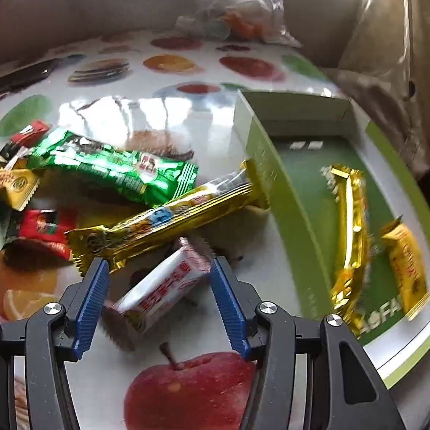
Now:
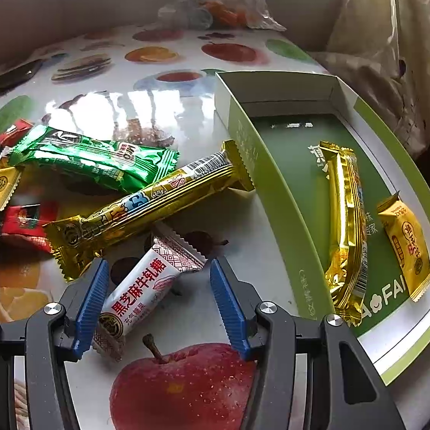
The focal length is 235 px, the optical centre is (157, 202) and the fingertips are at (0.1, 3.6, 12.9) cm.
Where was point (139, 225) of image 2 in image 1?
[161, 238]
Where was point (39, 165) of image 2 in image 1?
[60, 171]
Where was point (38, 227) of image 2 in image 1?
[58, 233]
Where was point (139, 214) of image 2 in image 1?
[163, 228]
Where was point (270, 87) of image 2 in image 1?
[288, 108]
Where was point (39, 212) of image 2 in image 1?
[58, 217]
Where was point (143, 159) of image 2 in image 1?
[164, 172]
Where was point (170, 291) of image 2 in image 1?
[187, 300]
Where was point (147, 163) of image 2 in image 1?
[167, 177]
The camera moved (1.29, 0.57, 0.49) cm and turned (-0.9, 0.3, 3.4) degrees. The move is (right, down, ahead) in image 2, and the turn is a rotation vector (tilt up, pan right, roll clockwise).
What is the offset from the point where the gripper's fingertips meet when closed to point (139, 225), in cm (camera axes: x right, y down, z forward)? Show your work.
In image 1: (161, 238)
Lens distortion: small
Without the rotation = (161, 238) rotated by (0.9, -0.3, -3.4) degrees = (162, 234)
Parallax in x = 162 − 139 = 23 px
Pixels from centre = 162 − 157 = 5 px
Depth = (focal length × move right − pixels from centre × move ahead) / parallax = (235 × 1.29 − 5 × 0.49) / 23 = (303.15 − 2.45) / 23 = 300.7 / 23 = 13.1 cm
Right of the camera = (x − centre x) × depth / focal length = (139 − 157) × 13.1 / 235 = -1.0 cm
Down from the camera = (y − centre y) × depth / focal length = (225 − 202) × 13.1 / 235 = 1.3 cm
Offset = (right, down, depth) − fingertips = (-1.0, 1.3, 13.1) − (0.1, 3.6, 12.9) = (-1.1, -2.3, 0.2) cm
Between the fingers? no
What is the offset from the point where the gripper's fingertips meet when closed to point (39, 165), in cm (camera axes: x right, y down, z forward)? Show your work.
In image 1: (60, 171)
Lens distortion: too large to triangulate
Depth by eye ≈ 15.4 cm
Right of the camera ≈ -8.6 cm
Down from the camera ≈ -2.7 cm
Offset = (right, down, depth) − fingertips = (-8.6, -2.7, 15.4) − (0.1, 3.6, 12.9) = (-8.7, -6.3, 2.5) cm
Between the fingers? no
